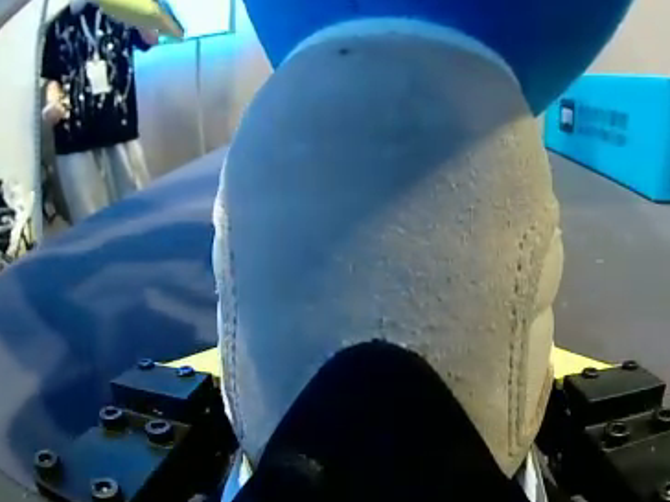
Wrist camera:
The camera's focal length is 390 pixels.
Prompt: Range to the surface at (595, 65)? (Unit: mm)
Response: 1425 millimeters

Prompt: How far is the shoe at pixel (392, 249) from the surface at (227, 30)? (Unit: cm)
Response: 203.0 centimeters

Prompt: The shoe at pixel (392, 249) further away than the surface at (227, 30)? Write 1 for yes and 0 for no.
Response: 0

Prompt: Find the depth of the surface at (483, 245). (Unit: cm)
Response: 6.0 centimeters

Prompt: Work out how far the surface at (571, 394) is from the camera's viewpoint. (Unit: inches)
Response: 2.8 inches

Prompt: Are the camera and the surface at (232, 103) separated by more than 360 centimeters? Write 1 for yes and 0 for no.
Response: 0

